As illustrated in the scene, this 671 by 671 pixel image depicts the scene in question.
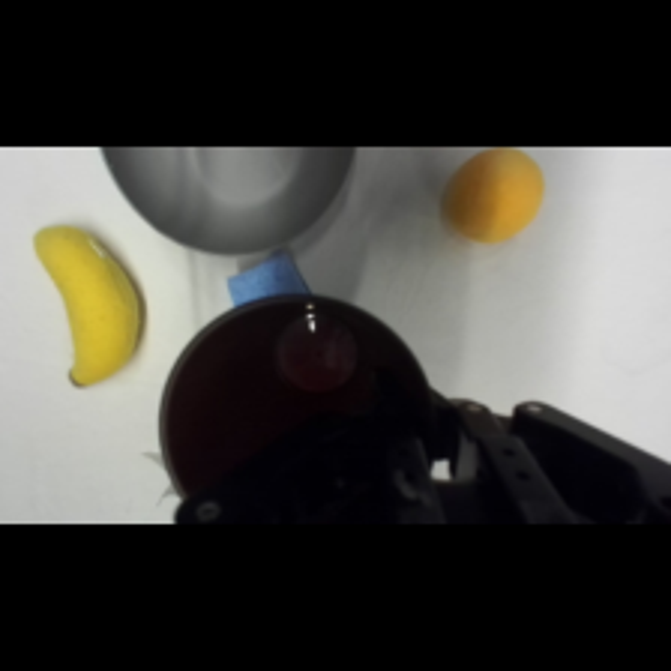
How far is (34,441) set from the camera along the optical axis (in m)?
0.369

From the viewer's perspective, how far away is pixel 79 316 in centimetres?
29.1

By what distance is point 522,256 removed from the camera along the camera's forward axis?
1.036 ft

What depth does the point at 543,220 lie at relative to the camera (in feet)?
1.011

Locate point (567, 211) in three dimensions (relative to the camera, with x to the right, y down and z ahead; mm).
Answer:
(195, -109, 306)

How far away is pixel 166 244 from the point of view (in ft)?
1.049

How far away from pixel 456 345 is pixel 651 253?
181 millimetres

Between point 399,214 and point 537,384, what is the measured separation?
0.207 meters

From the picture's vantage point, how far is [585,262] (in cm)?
31.6

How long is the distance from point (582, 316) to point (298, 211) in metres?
0.269

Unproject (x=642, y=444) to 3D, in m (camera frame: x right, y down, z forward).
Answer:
(0.302, 0.104, 0.357)

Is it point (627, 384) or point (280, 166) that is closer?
point (280, 166)

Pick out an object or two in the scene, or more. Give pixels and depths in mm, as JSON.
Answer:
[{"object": "orange ball", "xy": [492, 196], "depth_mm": 258}, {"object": "yellow banana", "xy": [94, 304], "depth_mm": 289}, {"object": "grey bowl", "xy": [226, 196], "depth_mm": 302}, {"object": "small blue block", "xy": [271, 280], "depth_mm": 279}]

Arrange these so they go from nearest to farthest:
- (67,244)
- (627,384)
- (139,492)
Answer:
(67,244)
(627,384)
(139,492)

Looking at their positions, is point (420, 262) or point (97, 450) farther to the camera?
point (97, 450)

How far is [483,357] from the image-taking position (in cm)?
33.9

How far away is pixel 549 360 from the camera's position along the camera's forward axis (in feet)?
1.110

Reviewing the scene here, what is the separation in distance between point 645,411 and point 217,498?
42.1cm
